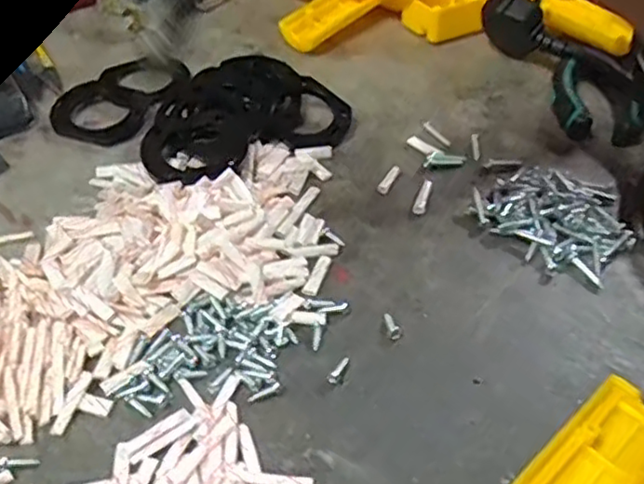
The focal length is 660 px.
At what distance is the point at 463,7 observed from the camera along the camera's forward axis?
0.461 m

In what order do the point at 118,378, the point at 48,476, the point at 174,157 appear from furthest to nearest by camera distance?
the point at 174,157
the point at 118,378
the point at 48,476

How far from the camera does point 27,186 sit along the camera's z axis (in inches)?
14.30

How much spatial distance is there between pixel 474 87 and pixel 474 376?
233 millimetres

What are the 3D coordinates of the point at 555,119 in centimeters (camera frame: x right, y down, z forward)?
(14.6, -7.6, 41.4)

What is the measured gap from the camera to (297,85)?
1.356ft

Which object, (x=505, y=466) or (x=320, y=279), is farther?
(x=320, y=279)

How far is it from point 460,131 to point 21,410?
0.933 feet

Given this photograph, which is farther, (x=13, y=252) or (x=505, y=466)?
(x=13, y=252)

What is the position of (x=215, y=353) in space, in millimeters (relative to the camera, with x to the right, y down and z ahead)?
(-46, 48, 285)

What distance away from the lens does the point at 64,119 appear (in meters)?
0.405

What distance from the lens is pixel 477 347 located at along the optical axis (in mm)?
291

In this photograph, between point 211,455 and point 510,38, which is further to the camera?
point 510,38

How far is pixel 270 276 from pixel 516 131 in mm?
195

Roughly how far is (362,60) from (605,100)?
0.539ft

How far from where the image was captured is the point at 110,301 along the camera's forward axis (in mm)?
299

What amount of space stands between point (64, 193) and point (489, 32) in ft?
0.997

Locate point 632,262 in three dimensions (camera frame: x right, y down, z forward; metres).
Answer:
(0.155, 0.010, 0.332)

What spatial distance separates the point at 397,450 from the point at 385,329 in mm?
57

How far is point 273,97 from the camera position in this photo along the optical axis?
0.404m

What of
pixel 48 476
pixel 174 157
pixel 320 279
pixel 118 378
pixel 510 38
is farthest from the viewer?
pixel 510 38

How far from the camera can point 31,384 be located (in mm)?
267

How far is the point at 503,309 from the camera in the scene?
30.7 cm
